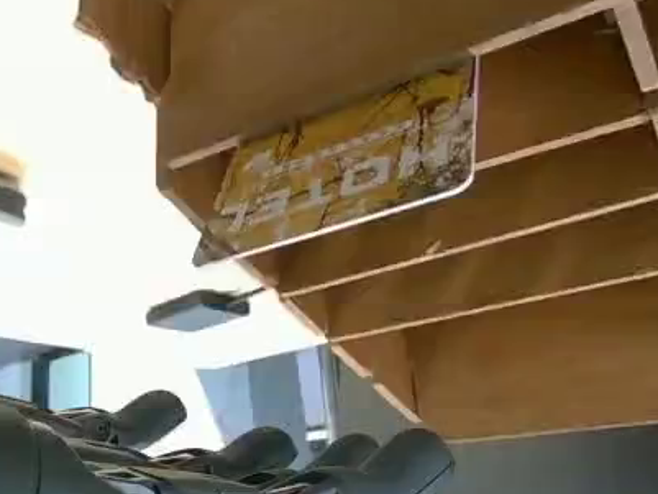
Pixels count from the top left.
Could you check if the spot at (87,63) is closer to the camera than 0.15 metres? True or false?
false
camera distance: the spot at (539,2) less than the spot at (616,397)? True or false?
true
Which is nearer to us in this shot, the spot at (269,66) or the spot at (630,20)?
spot at (630,20)
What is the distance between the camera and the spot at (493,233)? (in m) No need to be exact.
0.17
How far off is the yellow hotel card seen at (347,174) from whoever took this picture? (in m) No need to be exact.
0.12
